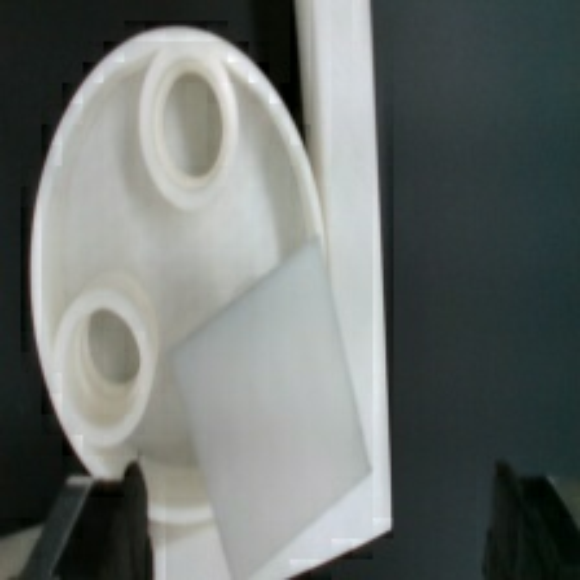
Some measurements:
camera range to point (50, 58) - 15.4 centimetres
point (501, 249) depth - 19.9 centimetres
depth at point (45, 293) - 13.7 centimetres
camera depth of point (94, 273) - 15.6 centimetres
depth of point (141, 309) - 15.2 centimetres
